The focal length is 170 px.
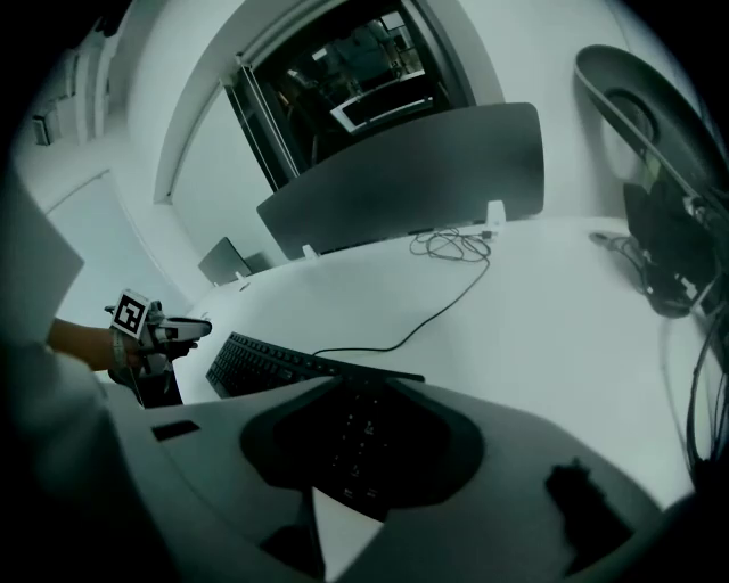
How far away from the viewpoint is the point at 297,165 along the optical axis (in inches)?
24.11

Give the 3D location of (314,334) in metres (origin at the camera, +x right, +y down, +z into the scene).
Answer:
(-0.090, 0.074, 0.283)

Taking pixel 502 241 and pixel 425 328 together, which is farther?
pixel 502 241

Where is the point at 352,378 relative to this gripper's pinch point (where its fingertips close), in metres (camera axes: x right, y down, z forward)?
(-0.009, 0.039, 0.061)

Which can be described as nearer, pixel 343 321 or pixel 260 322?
pixel 343 321

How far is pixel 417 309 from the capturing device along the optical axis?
24.4 cm

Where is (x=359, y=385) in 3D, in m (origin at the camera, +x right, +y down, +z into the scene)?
(-0.008, 0.095, 0.159)

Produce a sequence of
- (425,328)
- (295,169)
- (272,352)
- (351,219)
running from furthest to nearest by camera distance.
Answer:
1. (295,169)
2. (351,219)
3. (272,352)
4. (425,328)

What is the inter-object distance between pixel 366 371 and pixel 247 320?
43.0cm

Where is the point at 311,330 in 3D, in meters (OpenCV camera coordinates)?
(-0.100, 0.071, 0.294)

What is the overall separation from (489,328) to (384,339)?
0.433 feet

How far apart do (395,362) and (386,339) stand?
3.7 centimetres

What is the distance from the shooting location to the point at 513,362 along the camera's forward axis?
0.445 feet

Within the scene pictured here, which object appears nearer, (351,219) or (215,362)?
(215,362)

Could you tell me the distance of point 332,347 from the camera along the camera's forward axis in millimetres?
245

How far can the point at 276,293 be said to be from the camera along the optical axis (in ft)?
1.619

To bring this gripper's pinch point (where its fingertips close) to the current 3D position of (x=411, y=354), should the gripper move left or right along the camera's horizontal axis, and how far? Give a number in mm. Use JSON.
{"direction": "right", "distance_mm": 59}

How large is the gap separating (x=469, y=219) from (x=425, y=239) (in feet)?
0.385

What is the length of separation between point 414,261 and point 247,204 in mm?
927

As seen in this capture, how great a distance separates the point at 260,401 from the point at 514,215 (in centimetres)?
50.3

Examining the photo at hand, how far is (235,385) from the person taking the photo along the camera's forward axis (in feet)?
0.735

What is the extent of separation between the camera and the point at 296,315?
35.0 centimetres

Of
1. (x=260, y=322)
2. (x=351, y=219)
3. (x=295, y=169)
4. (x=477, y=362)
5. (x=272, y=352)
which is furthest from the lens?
(x=295, y=169)

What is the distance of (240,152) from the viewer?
0.559 metres

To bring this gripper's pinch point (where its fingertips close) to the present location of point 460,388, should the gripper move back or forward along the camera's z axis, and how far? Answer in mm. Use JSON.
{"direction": "forward", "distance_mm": 35}

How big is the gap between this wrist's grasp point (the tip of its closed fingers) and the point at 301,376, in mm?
123

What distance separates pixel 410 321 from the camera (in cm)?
23.1
